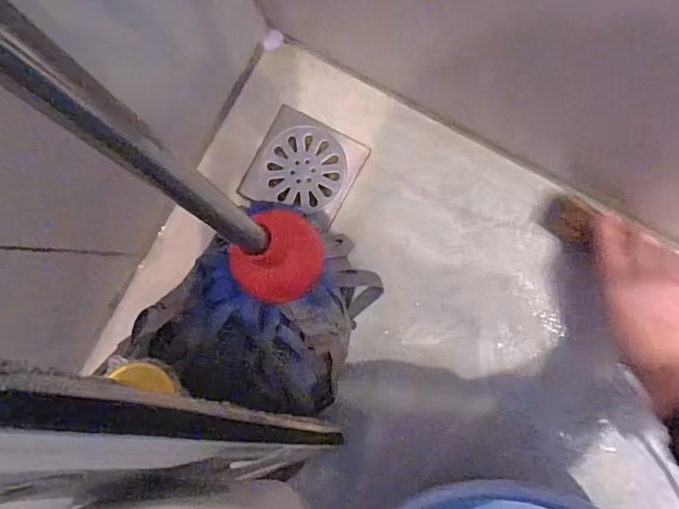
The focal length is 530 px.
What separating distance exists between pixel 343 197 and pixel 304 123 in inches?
3.25

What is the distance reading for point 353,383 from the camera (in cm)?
49.9

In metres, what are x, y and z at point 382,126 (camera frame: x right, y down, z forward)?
(0.041, -0.123, 0.506)

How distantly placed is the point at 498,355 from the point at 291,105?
1.021 feet

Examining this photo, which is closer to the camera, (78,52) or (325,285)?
(78,52)

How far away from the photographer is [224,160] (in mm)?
521

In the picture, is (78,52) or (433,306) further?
(433,306)

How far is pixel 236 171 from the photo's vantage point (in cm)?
52.1

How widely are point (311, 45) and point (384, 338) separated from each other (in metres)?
0.291

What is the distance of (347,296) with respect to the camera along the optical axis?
1.603 ft

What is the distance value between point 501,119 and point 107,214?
0.371 m

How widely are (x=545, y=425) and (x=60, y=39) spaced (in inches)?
18.85

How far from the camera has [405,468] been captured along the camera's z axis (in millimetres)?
500

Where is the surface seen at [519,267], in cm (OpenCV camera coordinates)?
(16.6, 1.2, 48.6)

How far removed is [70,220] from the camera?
1.446 ft

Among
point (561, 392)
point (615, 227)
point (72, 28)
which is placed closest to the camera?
point (72, 28)

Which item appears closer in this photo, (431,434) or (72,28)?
(72,28)

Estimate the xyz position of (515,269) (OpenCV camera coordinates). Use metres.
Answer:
(0.162, 0.014, 0.486)

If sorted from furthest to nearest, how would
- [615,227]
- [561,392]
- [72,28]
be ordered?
[561,392], [615,227], [72,28]

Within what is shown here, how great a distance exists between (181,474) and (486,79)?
0.413m

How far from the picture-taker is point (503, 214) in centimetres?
48.8

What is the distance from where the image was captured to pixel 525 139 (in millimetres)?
488

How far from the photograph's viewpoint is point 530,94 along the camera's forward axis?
48.5 centimetres
